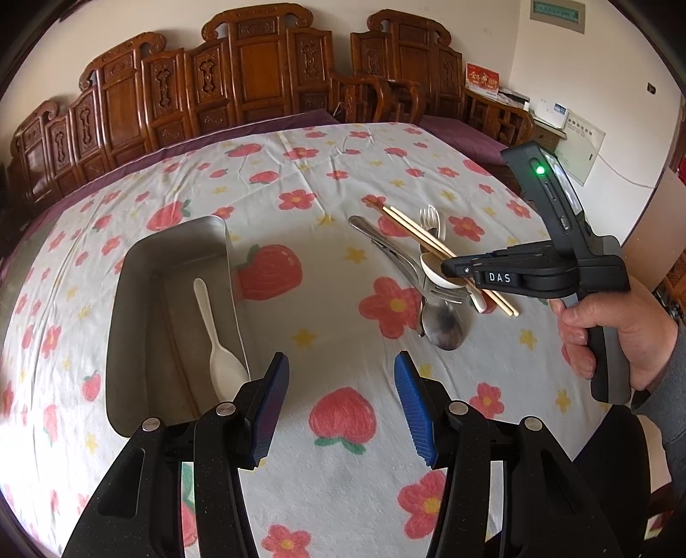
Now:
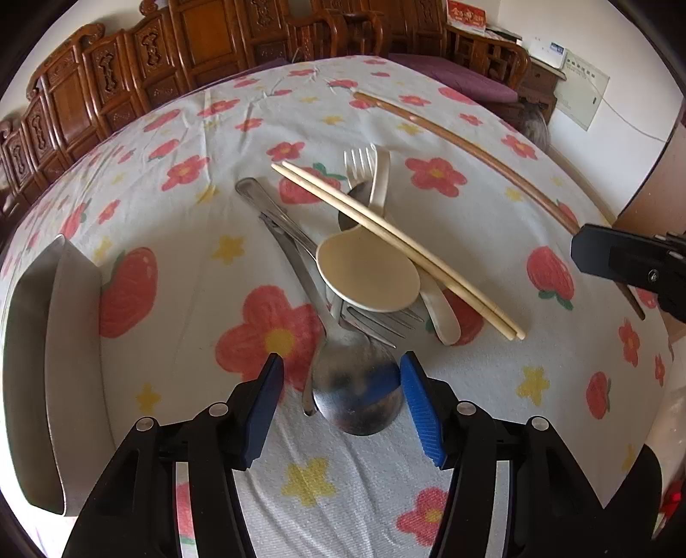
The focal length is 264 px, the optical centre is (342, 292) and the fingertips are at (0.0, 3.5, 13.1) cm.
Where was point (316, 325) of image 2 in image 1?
[416, 298]
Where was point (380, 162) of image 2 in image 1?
[440, 217]
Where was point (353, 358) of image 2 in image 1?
[442, 308]
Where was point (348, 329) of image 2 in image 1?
[435, 298]
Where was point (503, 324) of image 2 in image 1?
[507, 307]
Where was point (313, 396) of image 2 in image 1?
[423, 328]
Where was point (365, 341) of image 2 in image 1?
[445, 303]
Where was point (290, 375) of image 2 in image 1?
[406, 321]
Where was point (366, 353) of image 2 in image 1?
[446, 309]
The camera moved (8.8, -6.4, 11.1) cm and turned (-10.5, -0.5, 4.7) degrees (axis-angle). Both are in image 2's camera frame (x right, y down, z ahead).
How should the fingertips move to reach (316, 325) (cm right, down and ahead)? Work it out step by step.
Match in image 1: (416, 298)
Lens distortion: small
With the camera's turn undone = (416, 298) rotated by (10.5, 0.5, -4.7) degrees = (418, 243)
Disparity in x = 418 − 316 = 102 px
Pixels from centre = 418 − 342 = 76 px
Depth = (focal length × move right − pixels from centre × move ahead) / disparity = (264 × 8.8 − 76 × 11.1) / 102 = (2323.2 − 843.6) / 102 = 1479.6 / 102 = 14.5 cm
Right of the camera = (x − centre x) × depth / focal length = (316 − 342) × 14.5 / 264 = -1.4 cm
Down from the camera = (y − centre y) × depth / focal length = (325 − 292) × 14.5 / 264 = 1.8 cm
Offset = (right, down, depth) − fingertips = (-1.4, 1.8, 14.5) − (0.0, 3.5, 13.1) = (-1.4, -1.7, 1.4) cm
Would closing now pinch that exact spot? no
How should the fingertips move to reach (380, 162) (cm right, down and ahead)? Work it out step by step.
Match in image 1: (440, 217)
Lens distortion: too large to triangulate
Depth by eye ≈ 16.8 cm
Right of the camera ≈ 2.7 cm
Down from the camera ≈ -9.1 cm
Offset = (right, down, depth) − fingertips = (2.7, -9.1, 16.8) − (0.0, 3.5, 13.1) = (2.7, -12.6, 3.7) cm
Would closing now pinch that exact spot? no
